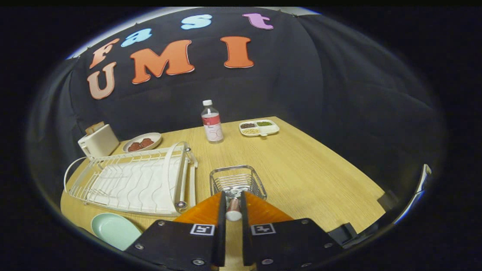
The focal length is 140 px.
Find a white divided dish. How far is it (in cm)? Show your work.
Location: (258, 128)
Opposite edges: (239, 128), (279, 128)
Apparent size = 279 - 239 = 40 px
True size: about 17.3 cm
Depth = focal length * true size / apparent size = 140 * 17.3 / 40 = 60.5 cm
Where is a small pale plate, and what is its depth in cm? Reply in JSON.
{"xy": [142, 142], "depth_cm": 58.4}
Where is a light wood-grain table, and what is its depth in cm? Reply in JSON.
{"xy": [303, 173], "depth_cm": 32.1}
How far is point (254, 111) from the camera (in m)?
0.739
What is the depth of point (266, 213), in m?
0.093
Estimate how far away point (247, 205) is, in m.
0.108
